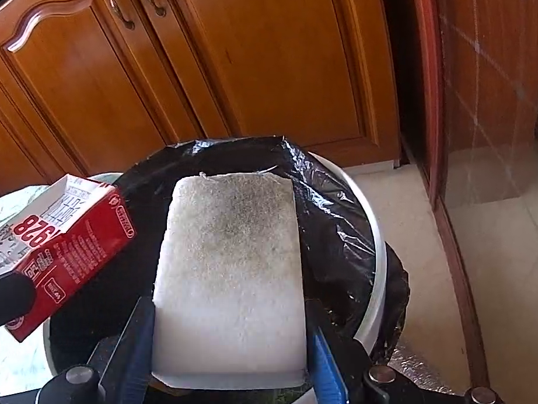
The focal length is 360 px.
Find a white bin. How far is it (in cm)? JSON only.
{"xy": [371, 303], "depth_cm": 13.7}
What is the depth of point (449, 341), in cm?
53.8
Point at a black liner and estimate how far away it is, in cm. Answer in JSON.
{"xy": [336, 187], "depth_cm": 19.2}
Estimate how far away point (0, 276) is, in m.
0.119
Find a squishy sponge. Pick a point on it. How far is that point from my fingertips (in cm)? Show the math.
Where the fingertips would meet: pixel (229, 312), depth ≈ 12.9 cm
Squishy sponge: pixel (234, 274), depth ≈ 11.5 cm
Ahead = object depth − fingertip depth = 11.5 − 12.9 = -1.4 cm
Right of the fingertips ≈ 0.2 cm
Down from the fingertips ≈ -1.7 cm
Straight-line distance = √(ahead² + right² + down²) = √((-1.4)² + 0.2² + (-1.7)²) = 2.2 cm
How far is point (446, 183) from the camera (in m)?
0.629
